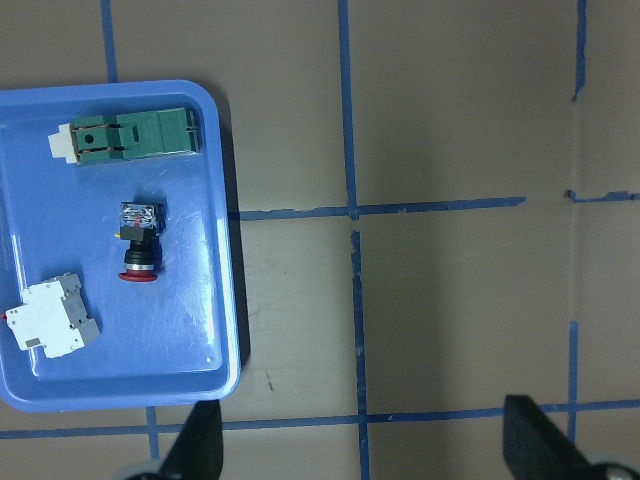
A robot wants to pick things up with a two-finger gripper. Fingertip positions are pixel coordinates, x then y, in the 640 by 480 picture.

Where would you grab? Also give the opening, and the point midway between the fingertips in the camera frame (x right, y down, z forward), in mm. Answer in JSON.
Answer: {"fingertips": [[112, 237], [170, 241]], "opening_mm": 62, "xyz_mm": [-191, -2, 489]}

